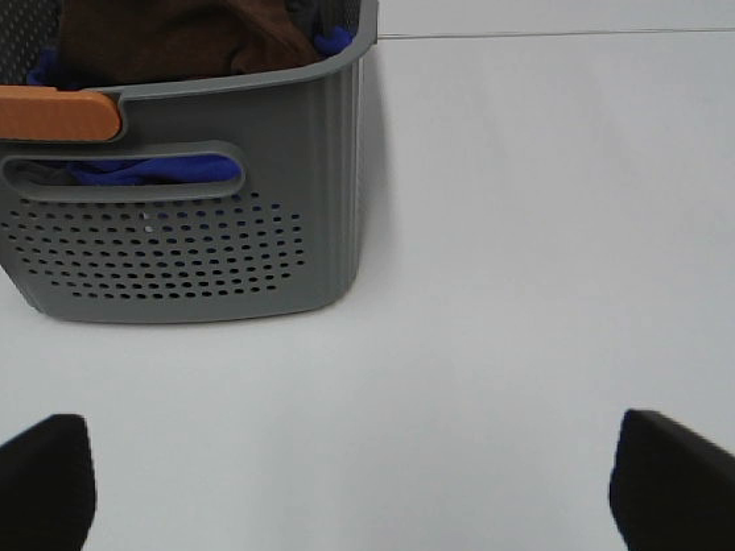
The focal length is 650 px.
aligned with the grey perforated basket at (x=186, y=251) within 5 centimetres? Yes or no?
no
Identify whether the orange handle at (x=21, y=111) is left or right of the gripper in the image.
left
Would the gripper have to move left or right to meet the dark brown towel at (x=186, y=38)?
left
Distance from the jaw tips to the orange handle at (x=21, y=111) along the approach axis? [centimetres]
20.9 centimetres
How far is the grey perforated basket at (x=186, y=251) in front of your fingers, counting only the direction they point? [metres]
0.273 metres
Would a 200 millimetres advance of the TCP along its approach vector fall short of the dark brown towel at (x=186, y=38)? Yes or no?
yes
